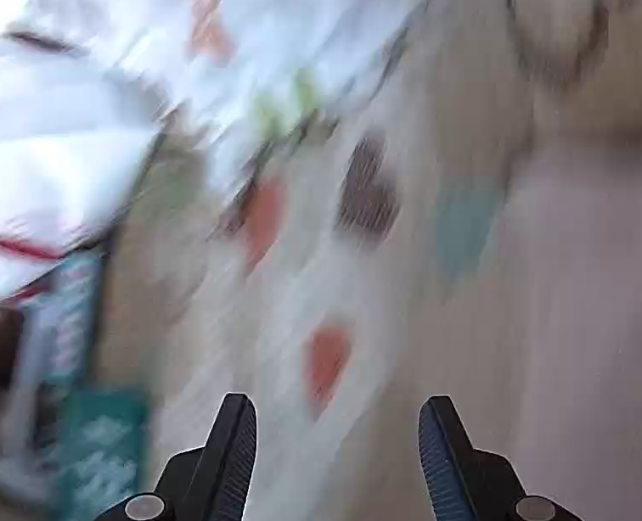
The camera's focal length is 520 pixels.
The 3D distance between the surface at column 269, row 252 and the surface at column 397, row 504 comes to two hundred sixty-one millimetres.
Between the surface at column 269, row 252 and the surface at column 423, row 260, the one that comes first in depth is the surface at column 423, row 260.
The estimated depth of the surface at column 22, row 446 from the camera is nine hundred eight millimetres.
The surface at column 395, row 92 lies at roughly three hundred twenty-five millimetres from the camera.
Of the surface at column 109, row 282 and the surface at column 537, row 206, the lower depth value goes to the surface at column 537, row 206.
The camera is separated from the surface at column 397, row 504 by two hundred forty-one millimetres.
